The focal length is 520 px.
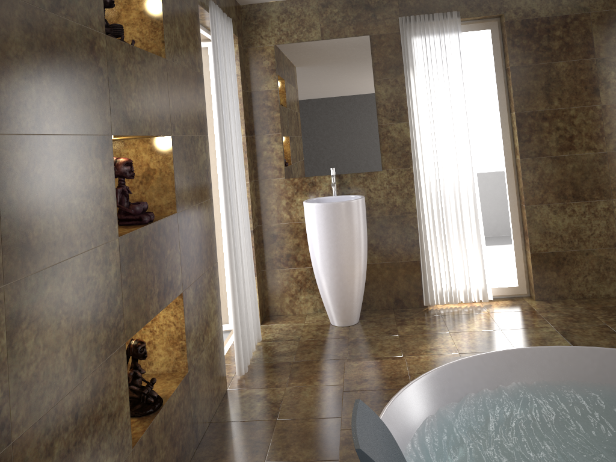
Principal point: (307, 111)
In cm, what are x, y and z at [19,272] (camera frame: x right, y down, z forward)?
(-71, 40, 128)

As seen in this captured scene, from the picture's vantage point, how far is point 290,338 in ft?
11.8

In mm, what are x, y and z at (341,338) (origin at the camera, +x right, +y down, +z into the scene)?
(226, 1537, 3521)

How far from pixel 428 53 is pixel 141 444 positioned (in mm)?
3162

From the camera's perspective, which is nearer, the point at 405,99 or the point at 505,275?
the point at 405,99

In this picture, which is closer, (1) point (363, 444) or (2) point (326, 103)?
(1) point (363, 444)

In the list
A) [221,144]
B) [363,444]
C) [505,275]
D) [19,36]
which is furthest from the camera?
[505,275]

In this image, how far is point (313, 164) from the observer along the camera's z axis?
162 inches

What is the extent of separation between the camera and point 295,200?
4.13 m

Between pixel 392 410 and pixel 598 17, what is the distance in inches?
128

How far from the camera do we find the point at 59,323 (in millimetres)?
1422

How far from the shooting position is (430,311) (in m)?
3.88

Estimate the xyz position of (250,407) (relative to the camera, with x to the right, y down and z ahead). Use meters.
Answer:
(-0.30, 1.53, 2.69)

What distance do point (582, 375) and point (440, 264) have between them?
1.48 meters

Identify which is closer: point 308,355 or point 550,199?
point 308,355

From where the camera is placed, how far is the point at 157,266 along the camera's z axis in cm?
211

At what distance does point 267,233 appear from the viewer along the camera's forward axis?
4.13 meters

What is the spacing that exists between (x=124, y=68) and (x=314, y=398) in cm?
197

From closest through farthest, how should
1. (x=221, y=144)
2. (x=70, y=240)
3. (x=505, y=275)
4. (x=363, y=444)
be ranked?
(x=70, y=240) < (x=363, y=444) < (x=221, y=144) < (x=505, y=275)

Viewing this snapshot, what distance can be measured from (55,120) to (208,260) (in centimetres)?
152

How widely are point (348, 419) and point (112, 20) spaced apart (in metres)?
2.10

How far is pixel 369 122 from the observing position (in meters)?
4.09

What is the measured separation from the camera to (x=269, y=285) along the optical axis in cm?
412
